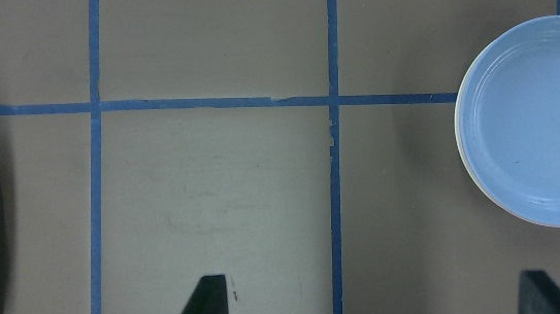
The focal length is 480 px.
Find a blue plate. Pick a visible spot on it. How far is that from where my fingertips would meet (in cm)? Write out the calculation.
Where the fingertips would meet: at (369, 283), depth ≈ 16.0 cm
Blue plate: at (558, 120), depth ≈ 49.6 cm
Forward = object depth - fingertip depth = 49.6 - 16.0 = 33.6 cm
Right of the fingertips ≈ 22.2 cm
Down from the fingertips ≈ -4.8 cm
Straight-line distance = sqrt(forward^2 + right^2 + down^2) = sqrt(33.6^2 + 22.2^2 + (-4.8)^2) = 40.6 cm
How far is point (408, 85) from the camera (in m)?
0.500
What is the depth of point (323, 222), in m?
0.492
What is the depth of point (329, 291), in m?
0.490
